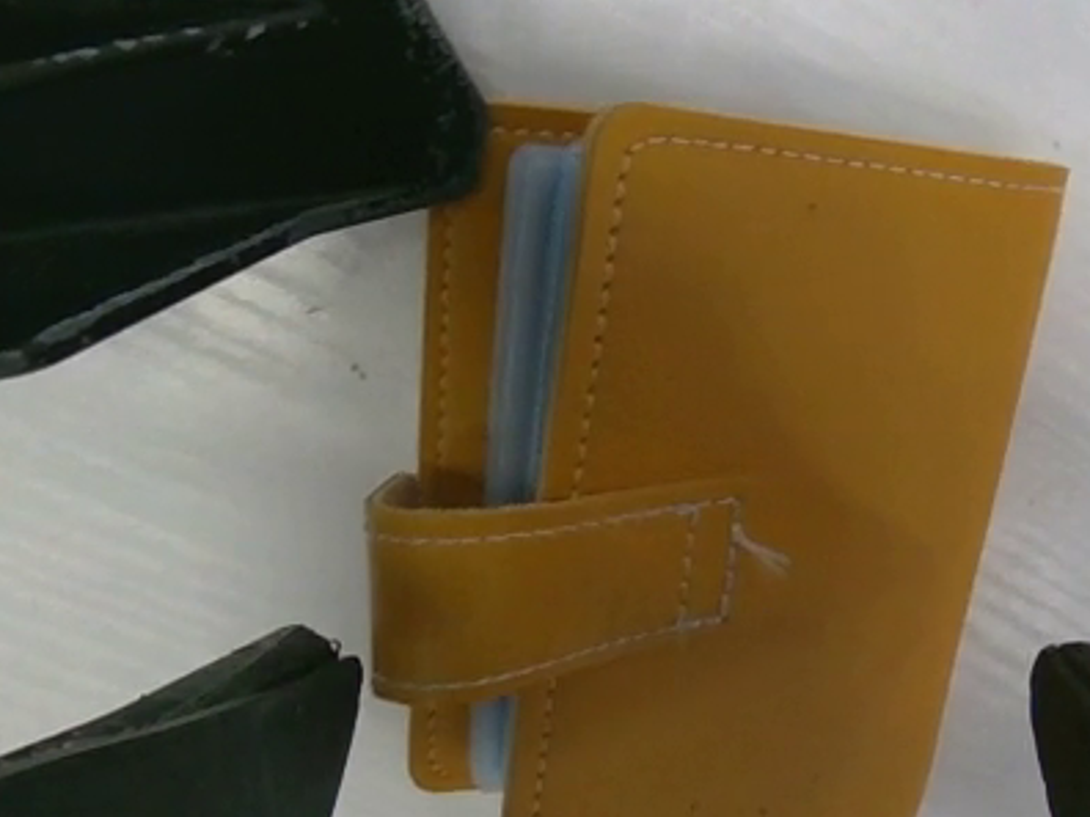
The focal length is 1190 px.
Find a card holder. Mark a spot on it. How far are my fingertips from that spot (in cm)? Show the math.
Where the fingertips would meet: pixel (689, 661), depth ≈ 14.9 cm
Card holder: pixel (697, 609), depth ≈ 16.0 cm
Forward = object depth − fingertip depth = 16.0 − 14.9 = 1.1 cm
Right of the fingertips ≈ 0.1 cm
Down from the fingertips ≈ -0.6 cm
Straight-line distance = √(forward² + right² + down²) = √(1.1² + 0.1² + (-0.6)²) = 1.3 cm
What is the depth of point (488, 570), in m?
0.142
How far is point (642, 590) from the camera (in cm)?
15.4
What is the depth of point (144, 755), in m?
0.099
